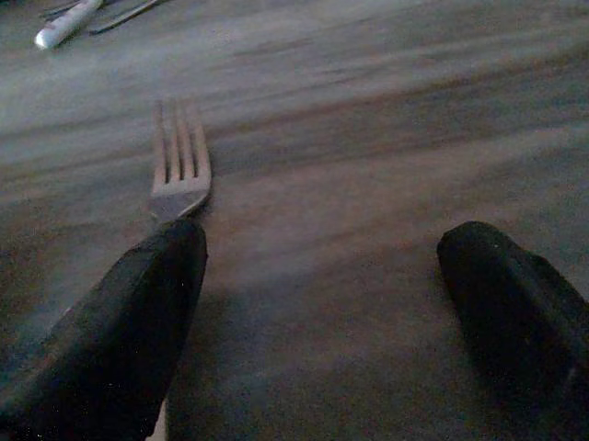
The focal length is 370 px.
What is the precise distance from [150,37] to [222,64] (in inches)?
2.49

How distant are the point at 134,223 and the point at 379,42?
13.3cm

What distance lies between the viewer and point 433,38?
6.54 inches

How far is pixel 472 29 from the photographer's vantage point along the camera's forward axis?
16.7 cm

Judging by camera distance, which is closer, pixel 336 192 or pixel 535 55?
pixel 336 192

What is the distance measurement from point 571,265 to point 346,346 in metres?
0.056

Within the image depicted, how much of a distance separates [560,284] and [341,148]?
75 mm

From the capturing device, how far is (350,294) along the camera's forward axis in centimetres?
9.3

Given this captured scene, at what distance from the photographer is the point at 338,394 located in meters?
0.079

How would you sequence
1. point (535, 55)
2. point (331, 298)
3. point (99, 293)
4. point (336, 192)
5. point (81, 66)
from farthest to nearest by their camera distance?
1. point (81, 66)
2. point (535, 55)
3. point (336, 192)
4. point (331, 298)
5. point (99, 293)

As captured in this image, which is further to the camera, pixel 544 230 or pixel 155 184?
pixel 155 184

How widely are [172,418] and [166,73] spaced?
0.154 meters

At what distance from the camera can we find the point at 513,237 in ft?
0.311

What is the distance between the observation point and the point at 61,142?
149 mm

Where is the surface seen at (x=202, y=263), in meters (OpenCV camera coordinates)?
(-0.024, 0.013, 0.099)

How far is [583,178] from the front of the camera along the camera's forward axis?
0.104 m

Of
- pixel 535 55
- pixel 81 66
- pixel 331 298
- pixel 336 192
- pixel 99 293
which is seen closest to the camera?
pixel 99 293

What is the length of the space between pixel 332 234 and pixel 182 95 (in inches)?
3.95

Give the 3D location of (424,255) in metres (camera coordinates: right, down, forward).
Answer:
(0.035, 0.010, 0.097)

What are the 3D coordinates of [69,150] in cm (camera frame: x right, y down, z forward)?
(-8.7, -2.6, 14.5)

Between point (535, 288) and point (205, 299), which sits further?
point (205, 299)

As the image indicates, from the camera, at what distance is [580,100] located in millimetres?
126

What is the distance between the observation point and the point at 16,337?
3.69 inches
